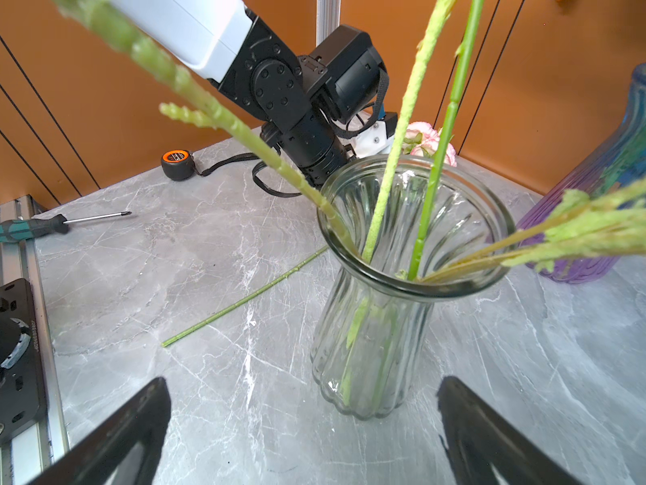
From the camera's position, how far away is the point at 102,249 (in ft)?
1.281

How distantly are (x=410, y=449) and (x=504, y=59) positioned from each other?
1.873 ft

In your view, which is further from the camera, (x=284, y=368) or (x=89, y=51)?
(x=89, y=51)

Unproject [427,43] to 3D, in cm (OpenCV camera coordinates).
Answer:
(5.3, -9.6, 14.1)

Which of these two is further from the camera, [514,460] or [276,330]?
[276,330]

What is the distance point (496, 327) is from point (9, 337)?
0.551 m

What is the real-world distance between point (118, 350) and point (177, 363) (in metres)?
0.074

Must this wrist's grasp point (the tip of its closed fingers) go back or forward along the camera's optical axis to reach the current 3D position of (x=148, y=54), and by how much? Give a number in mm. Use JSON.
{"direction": "back", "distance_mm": 38}

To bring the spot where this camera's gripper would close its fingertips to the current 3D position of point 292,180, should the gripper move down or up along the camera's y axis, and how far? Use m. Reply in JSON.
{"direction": "up", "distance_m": 0.069}

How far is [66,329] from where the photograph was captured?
1.028ft

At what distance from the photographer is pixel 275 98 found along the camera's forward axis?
0.224m

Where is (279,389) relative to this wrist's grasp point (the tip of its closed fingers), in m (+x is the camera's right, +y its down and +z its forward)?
(-0.039, 0.096, 0.191)

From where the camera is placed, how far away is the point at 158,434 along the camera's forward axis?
0.085 metres

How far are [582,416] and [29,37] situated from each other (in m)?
0.830

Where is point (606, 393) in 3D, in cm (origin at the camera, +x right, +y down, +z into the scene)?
(28.8, 14.4, 30.5)

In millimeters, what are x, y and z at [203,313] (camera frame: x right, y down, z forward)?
(-151, 84, 334)

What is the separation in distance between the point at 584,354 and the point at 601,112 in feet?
1.114

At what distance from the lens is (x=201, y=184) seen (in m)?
0.496

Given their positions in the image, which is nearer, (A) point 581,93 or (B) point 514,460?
(B) point 514,460

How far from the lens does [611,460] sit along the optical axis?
0.269 meters

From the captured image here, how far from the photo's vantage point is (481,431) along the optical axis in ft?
0.249

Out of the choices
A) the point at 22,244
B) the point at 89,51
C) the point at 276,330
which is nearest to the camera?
the point at 276,330

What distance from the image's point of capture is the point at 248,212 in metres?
0.452

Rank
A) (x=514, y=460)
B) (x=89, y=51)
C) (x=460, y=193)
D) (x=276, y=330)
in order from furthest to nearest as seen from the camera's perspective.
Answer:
(x=89, y=51) > (x=276, y=330) > (x=460, y=193) > (x=514, y=460)

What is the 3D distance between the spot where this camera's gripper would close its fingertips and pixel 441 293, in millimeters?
66

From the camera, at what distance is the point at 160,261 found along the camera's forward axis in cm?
38.1
